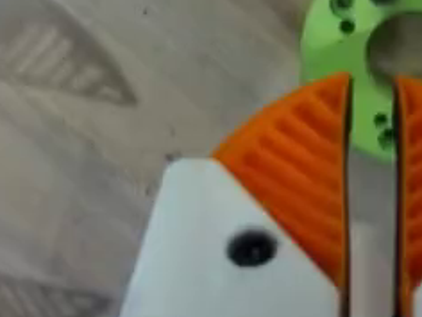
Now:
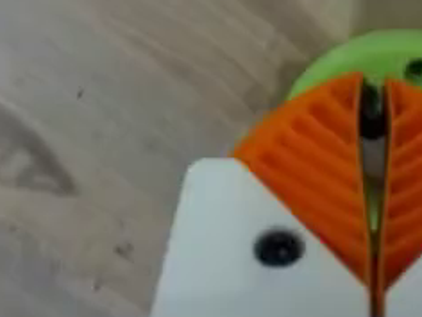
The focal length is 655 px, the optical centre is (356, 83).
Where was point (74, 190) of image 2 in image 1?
[134, 101]
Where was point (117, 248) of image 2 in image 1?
[167, 155]
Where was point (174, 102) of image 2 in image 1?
[224, 22]
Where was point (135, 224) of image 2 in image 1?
[184, 132]
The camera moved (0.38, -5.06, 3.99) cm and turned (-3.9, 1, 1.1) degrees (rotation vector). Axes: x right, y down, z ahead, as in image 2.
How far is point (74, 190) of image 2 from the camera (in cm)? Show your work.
In image 1: (134, 101)
Lens distortion: small
With the camera's turn undone = (134, 101) rotated by (3.9, -1, -1.1) degrees = (121, 61)
Parallax in y = 61 - 190 = -129 px
Pixels from centre = 61 - 83 = -22 px
Depth = (focal length * move down - pixels from centre * move ahead) / parallax = (655 * (-5.06) - (-22) * 3.99) / (-129) = (-3314.3 - (-87.78)) / (-129) = -3226.52 / (-129) = 25.0 cm
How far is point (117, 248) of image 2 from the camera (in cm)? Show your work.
In image 1: (167, 155)
Lens distortion: small
With the camera's turn undone = (167, 155) rotated by (3.9, -1, -1.1) degrees = (157, 114)
Parallax in y = 114 - 248 = -134 px
Pixels from centre = 114 - 83 = 31 px
Depth = (focal length * move down - pixels from centre * move ahead) / parallax = (655 * (-5.06) - 31 * 3.99) / (-134) = (-3314.3 - 123.69) / (-134) = -3437.99 / (-134) = 25.7 cm
